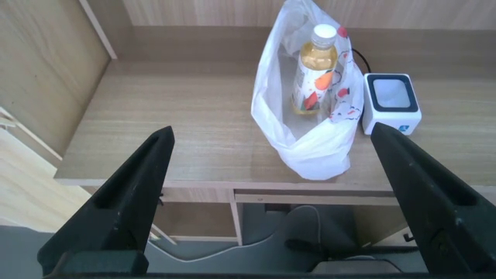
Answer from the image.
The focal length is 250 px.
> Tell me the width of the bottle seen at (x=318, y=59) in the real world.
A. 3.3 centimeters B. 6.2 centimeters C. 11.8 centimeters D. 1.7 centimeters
B.
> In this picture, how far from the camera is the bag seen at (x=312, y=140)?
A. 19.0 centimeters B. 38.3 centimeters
B.
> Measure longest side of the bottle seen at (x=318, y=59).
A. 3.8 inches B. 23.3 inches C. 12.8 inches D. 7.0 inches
D.
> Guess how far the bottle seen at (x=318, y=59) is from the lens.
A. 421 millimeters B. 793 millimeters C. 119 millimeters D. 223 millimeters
A.
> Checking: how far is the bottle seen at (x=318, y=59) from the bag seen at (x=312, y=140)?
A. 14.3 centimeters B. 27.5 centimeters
A.
